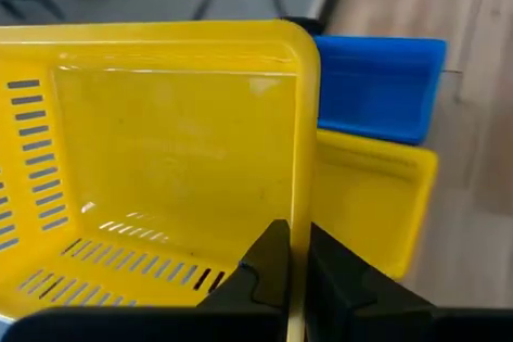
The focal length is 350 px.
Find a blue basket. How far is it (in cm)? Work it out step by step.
Pixel: (381, 71)
Opposite edges: (377, 138), (380, 38)
Size in the image = sqrt((380 - 377)^2 + (138 - 38)^2) = 100 px
Physical size ≈ 11.1 cm
Distance from the camera = focal length * physical size / size in the image = 350 * 11.1 / 100 = 38.9 cm
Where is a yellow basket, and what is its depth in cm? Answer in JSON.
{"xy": [374, 174], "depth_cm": 38.2}
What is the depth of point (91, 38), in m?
0.10
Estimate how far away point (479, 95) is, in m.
0.42
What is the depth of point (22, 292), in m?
0.16
